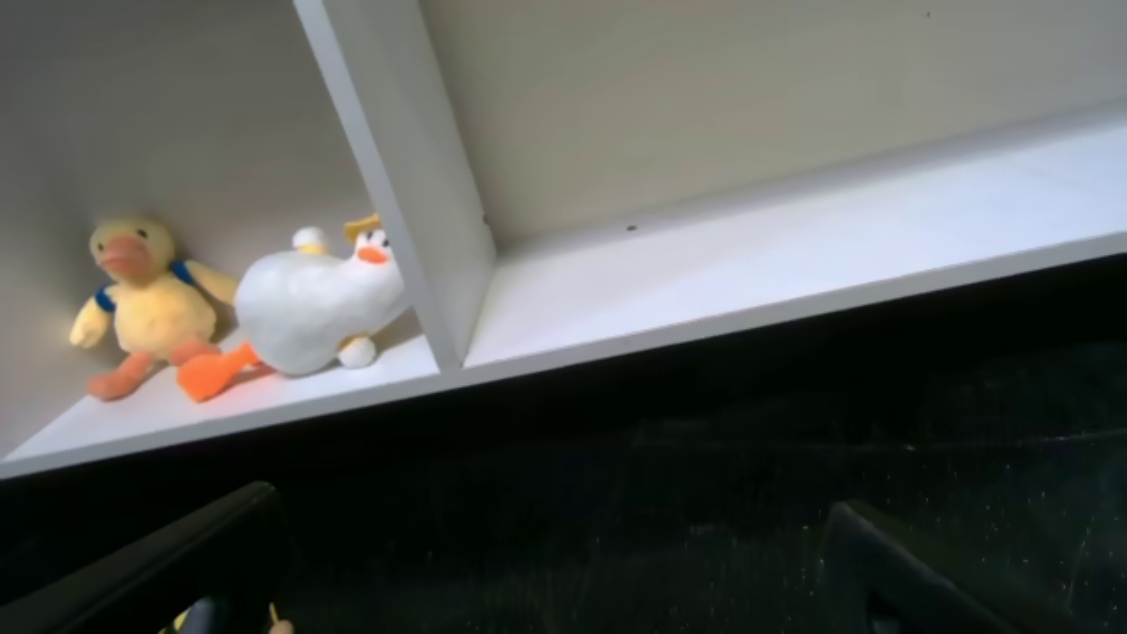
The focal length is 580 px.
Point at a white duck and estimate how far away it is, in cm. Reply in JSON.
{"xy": [317, 309], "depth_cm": 33.6}
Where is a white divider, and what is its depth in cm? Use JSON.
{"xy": [414, 176], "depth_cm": 31.5}
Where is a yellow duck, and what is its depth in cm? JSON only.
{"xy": [134, 302], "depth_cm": 41.1}
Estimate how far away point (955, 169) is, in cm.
40.1
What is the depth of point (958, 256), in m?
0.300
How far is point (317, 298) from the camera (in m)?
0.335
